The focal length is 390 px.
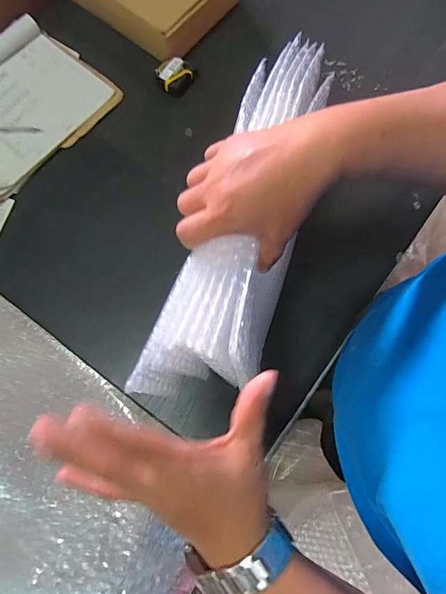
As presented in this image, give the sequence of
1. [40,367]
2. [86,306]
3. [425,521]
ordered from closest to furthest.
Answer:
[425,521]
[40,367]
[86,306]

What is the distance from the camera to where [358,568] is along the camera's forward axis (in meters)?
0.730

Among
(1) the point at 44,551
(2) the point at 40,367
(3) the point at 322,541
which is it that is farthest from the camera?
(3) the point at 322,541

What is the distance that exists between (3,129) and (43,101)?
0.280 ft

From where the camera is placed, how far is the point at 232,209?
26.9 cm

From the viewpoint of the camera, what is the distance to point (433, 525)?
23.0 cm

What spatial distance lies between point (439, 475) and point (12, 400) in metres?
0.518

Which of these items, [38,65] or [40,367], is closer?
[40,367]

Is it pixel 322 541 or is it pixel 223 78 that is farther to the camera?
pixel 322 541

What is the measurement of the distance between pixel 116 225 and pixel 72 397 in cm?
29.4

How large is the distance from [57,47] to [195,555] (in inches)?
31.96

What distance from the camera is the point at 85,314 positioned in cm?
62.8

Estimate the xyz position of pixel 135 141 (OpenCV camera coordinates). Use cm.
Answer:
(-15.6, -28.0, 67.4)

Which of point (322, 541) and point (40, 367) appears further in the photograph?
point (322, 541)

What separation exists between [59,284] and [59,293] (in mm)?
16

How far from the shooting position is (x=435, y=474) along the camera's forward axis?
0.227m

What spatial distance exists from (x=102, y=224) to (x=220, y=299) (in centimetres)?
46.5

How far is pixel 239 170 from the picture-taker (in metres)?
0.265

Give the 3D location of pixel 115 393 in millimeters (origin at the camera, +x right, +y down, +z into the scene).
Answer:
(-157, 137, 578)

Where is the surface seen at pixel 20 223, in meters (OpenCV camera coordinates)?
(-0.341, -0.127, 0.649)

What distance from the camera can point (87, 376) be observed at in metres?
0.584

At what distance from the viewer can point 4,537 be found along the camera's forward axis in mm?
473

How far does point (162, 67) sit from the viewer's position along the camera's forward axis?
0.656 metres
